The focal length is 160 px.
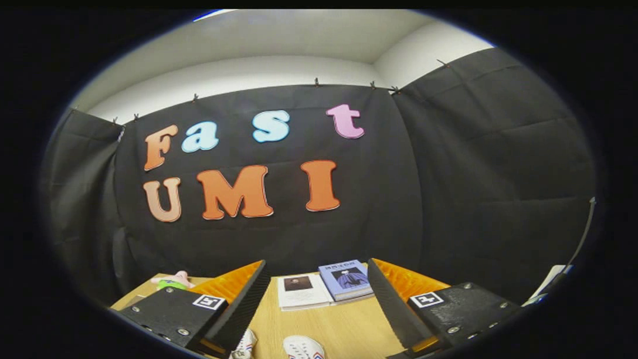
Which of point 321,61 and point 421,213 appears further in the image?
point 321,61

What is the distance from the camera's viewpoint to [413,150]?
90.3 centimetres

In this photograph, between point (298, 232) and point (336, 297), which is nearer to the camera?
point (336, 297)

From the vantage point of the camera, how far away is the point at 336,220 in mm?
771

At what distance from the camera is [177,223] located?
1.901ft

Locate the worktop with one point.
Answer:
(349,329)

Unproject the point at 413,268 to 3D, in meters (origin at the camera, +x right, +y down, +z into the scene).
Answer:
(0.586, 0.532, 0.778)

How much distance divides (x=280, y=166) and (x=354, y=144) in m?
0.413

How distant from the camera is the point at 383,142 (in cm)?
90.5

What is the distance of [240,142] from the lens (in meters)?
0.733

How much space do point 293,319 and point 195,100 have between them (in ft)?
3.890

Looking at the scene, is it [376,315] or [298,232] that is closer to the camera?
[376,315]

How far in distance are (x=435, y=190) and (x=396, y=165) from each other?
0.282 meters

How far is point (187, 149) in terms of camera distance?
654 mm

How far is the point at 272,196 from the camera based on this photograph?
2.369 feet

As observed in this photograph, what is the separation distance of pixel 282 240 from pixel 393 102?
41.65 inches

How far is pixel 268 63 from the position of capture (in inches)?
55.62

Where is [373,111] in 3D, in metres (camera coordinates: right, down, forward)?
(0.352, -0.436, 0.936)
